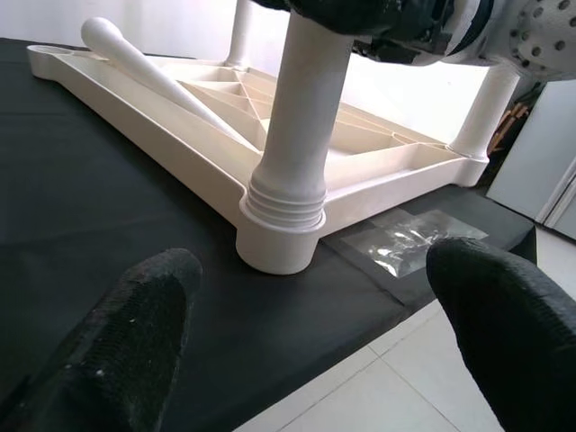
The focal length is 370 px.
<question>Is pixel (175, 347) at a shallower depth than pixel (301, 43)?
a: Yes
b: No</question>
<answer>a</answer>
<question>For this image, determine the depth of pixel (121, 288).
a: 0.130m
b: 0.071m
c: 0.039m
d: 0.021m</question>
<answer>b</answer>
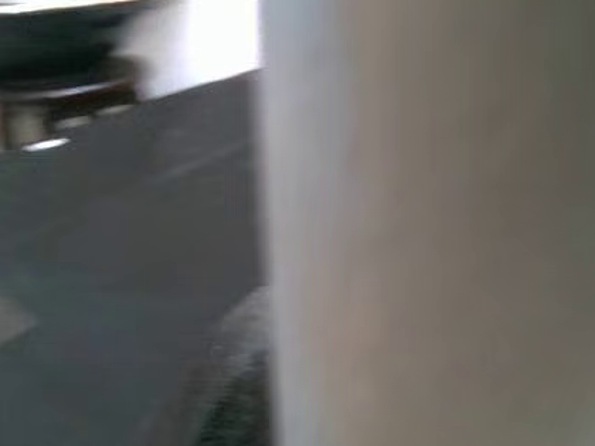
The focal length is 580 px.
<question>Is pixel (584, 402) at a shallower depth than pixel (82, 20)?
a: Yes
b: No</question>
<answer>a</answer>
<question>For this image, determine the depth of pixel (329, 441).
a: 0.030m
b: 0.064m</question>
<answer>b</answer>
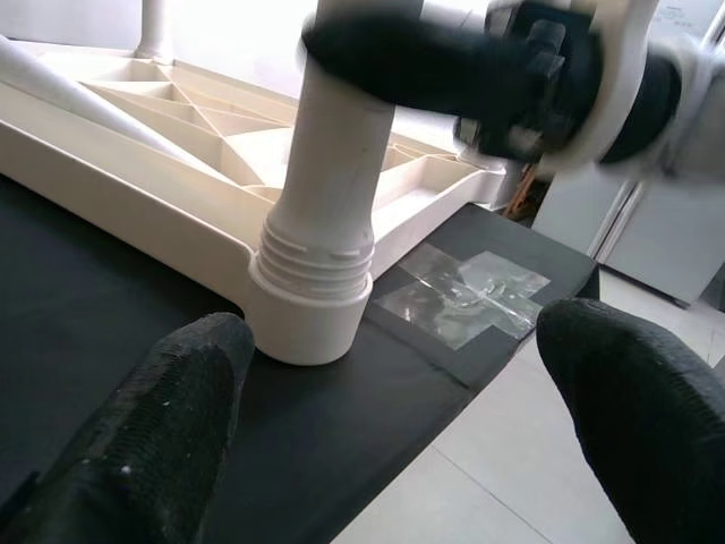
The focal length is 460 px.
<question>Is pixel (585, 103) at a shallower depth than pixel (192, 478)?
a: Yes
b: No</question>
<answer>b</answer>
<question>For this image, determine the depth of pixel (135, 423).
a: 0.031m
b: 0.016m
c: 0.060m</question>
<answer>c</answer>
